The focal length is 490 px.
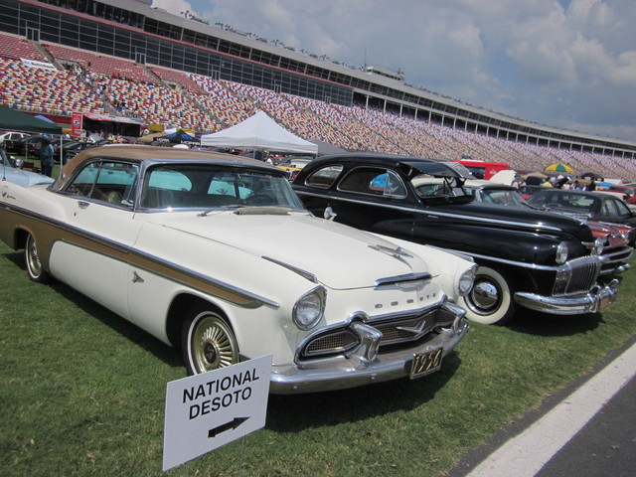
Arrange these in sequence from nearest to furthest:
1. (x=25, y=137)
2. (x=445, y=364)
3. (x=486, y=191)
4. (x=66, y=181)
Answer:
(x=445, y=364) → (x=66, y=181) → (x=486, y=191) → (x=25, y=137)

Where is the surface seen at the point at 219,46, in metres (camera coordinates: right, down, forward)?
(-10.15, -19.74, 49.84)

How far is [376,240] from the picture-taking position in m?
3.97

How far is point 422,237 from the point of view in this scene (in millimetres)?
5836

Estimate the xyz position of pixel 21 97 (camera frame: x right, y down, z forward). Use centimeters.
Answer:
(-1847, -876, 3023)

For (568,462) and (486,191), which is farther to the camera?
(486,191)

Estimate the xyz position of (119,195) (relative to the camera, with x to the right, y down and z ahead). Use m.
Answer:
(-1.70, -0.37, 4.17)

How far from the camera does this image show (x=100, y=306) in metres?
4.75

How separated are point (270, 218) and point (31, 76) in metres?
36.3

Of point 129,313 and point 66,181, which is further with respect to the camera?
point 66,181

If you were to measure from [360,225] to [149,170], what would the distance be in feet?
10.2

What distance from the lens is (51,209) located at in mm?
4609

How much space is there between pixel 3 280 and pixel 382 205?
14.5ft

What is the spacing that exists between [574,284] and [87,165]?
5.19 m

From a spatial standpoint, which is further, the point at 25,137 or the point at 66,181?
the point at 25,137

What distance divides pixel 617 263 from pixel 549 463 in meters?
5.92

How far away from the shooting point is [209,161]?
13.8ft

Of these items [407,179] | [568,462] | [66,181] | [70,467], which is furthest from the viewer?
[407,179]

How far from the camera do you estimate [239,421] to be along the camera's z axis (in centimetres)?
226

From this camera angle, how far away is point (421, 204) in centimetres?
597

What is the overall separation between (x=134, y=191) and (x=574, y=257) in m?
4.58

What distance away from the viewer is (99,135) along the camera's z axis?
96.8ft

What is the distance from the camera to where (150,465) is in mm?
2510
